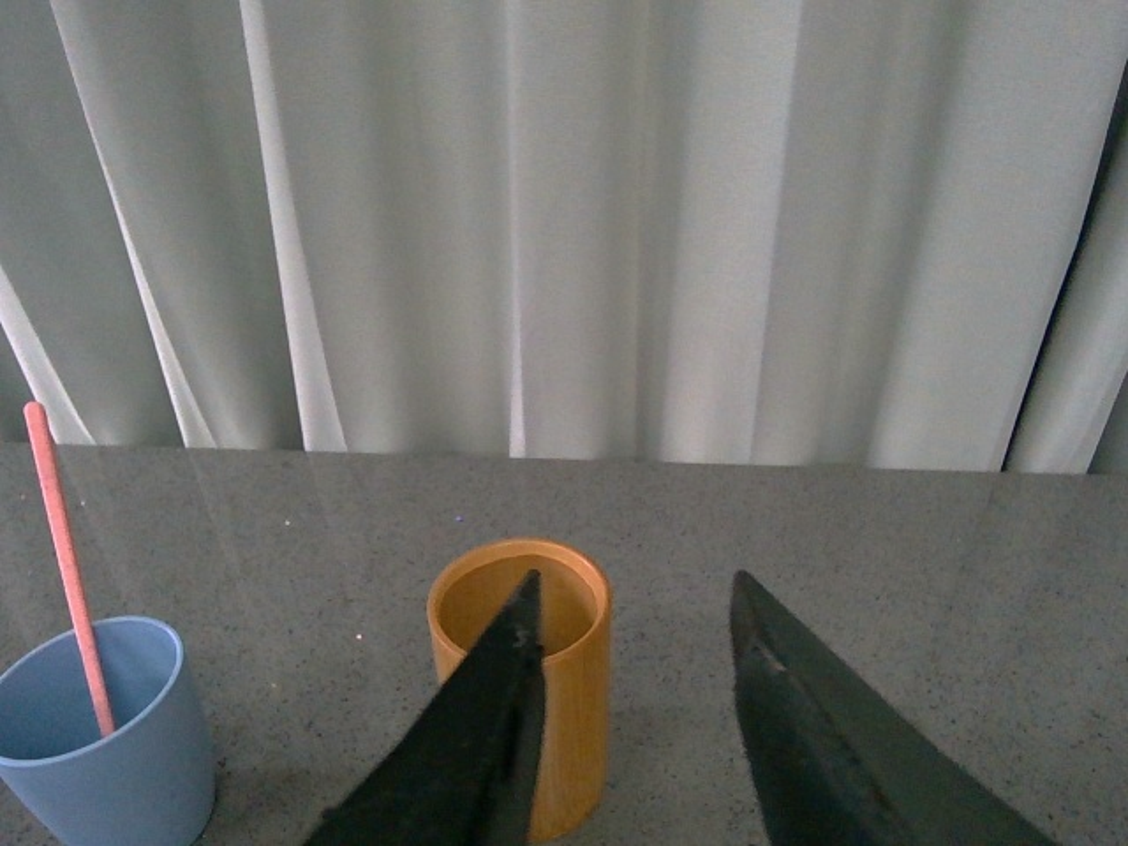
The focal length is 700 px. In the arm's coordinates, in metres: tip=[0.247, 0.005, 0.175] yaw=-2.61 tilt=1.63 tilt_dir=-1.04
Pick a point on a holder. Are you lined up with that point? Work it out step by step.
Holder: pixel (570, 704)
Spot straight below the gripper: below the picture
Gap right in the picture: about -0.011 m
Gap up in the picture: about 0.135 m
Picture right, in the arm's axes = (cos(yaw), sin(yaw)) = (cos(-2.61), sin(-2.61)) = (-0.862, -0.507)
Picture up, in the arm's axes = (-sin(yaw), cos(yaw)) = (0.507, -0.862)
Move = gap right * picture right + gap up * picture up = -0.011 * (-0.862, -0.507) + 0.135 * (0.507, -0.862) = (0.078, -0.111) m
New position = tip + move = (0.247, 0.005) + (0.078, -0.111) = (0.325, -0.106) m
Distance to move = sqrt(0.078^2 + (-0.111)^2) = 0.136 m
Lined up (within 0.02 m)? 0.136 >= 0.02, so no
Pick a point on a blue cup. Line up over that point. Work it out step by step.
Blue cup: pixel (106, 749)
Spot straight below the gripper: below the picture
Gap right in the picture: about -0.199 m
Gap up in the picture: about 0.113 m
Picture right, in the arm's axes = (cos(yaw), sin(yaw)) = (cos(-2.61), sin(-2.61)) = (-0.862, -0.507)
Picture up, in the arm's axes = (-sin(yaw), cos(yaw)) = (0.507, -0.862)
Move = gap right * picture right + gap up * picture up = -0.199 * (-0.862, -0.507) + 0.113 * (0.507, -0.862) = (0.229, 0.003) m
New position = tip + move = (0.247, 0.005) + (0.229, 0.003) = (0.476, 0.008) m
Distance to move = sqrt(0.229^2 + 0.003^2) = 0.229 m
Lined up before moving (within 0.02 m)? 0.229 >= 0.02, so no
